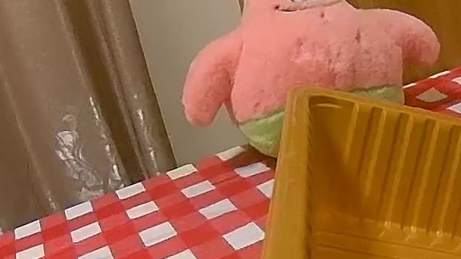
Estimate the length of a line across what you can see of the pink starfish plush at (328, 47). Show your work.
True size: about 15.8 cm
Opposite edges: (244, 7), (402, 83)
Apparent size = sqrt((402 - 244)^2 + (83 - 7)^2) = 175 px
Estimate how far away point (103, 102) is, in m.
1.30
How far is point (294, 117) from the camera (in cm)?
26.2
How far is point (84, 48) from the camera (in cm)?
123.8
